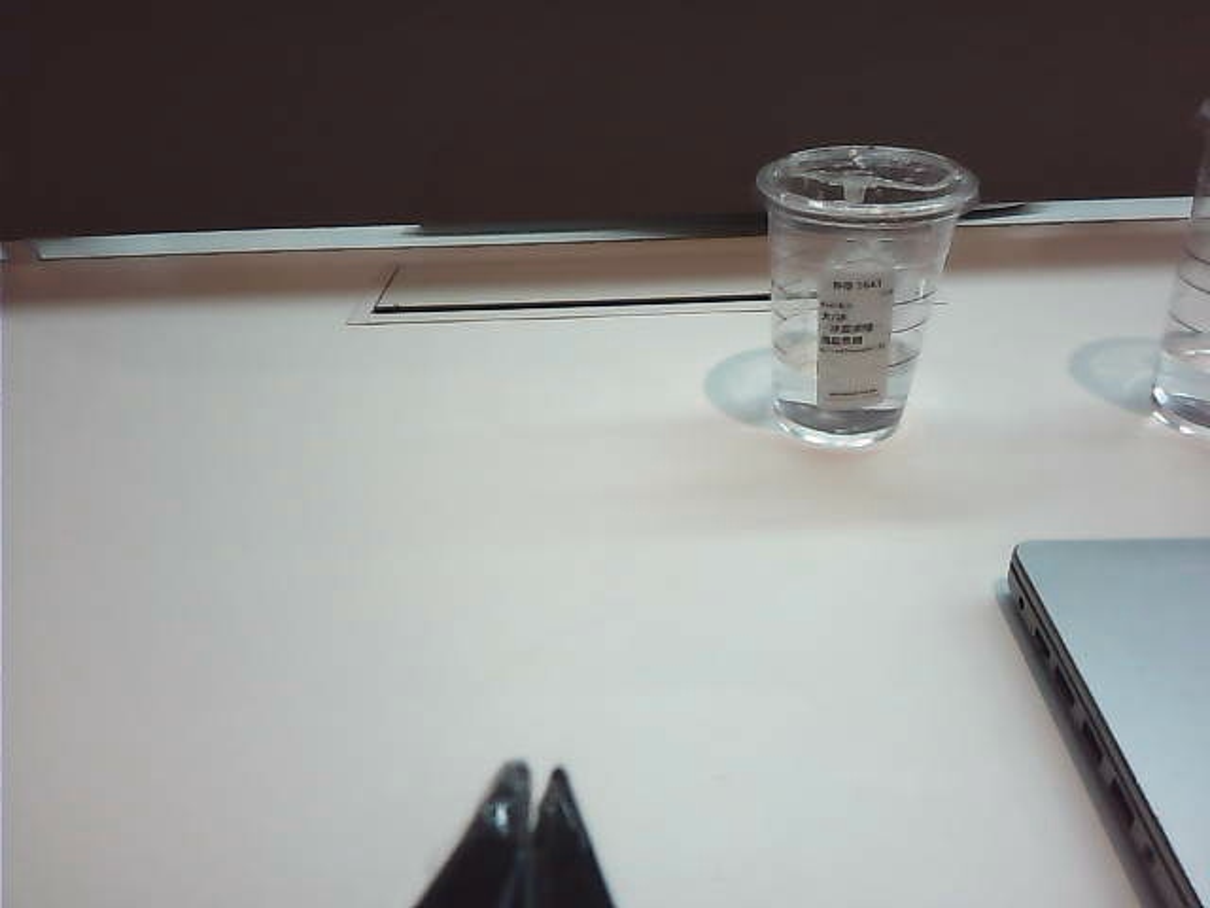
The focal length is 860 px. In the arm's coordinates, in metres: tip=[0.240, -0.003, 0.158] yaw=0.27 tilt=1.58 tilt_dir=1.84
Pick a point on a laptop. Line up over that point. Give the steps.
Laptop: at (1135, 663)
Going straight down, the gripper lands: below the picture
Offset right in the picture ≈ 0.166 m
Offset up in the picture ≈ 0.149 m
Picture right, in the arm's axes = (cos(yaw), sin(yaw)) = (cos(0.27), sin(0.27)) = (0.964, 0.267)
Picture up, in the arm's axes = (-sin(yaw), cos(yaw)) = (-0.267, 0.964)
Move = offset right × picture right + offset up × picture up = 0.166 × (0.964, 0.267) + 0.149 × (-0.267, 0.964) = (0.120, 0.188) m
Goal = tip + move = (0.240, -0.003) + (0.120, 0.188) = (0.360, 0.185) m
Distance to move = √(0.120² + 0.188²) = 0.223 m
Lined up before the move (within 0.02 m)? 0.223 ≥ 0.02, so no
